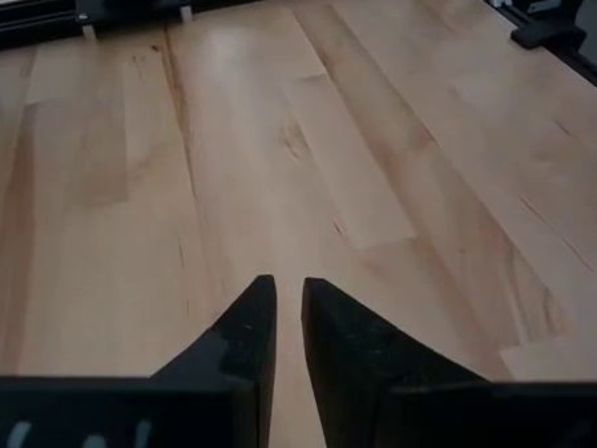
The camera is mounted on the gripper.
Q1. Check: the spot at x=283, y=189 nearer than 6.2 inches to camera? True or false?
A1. False

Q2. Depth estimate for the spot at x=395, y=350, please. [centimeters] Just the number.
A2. 6.9

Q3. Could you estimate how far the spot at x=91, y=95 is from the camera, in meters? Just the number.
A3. 0.380

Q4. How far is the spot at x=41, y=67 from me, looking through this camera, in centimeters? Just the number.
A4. 41.2

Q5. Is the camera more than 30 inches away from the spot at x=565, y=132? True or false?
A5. False

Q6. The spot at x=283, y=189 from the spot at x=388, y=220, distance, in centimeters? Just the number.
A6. 7.4

